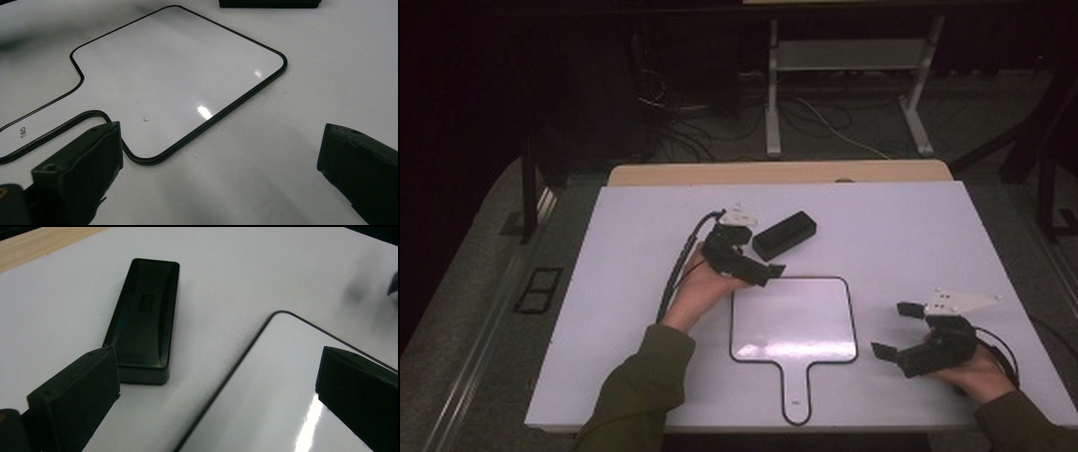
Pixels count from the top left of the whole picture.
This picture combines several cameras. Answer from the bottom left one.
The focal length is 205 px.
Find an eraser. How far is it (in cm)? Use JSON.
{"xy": [143, 320], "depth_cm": 16.2}
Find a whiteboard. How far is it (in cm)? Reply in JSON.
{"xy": [282, 382], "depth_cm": 17.3}
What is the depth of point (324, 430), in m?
0.154
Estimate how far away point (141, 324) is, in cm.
16.0
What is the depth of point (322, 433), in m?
0.153
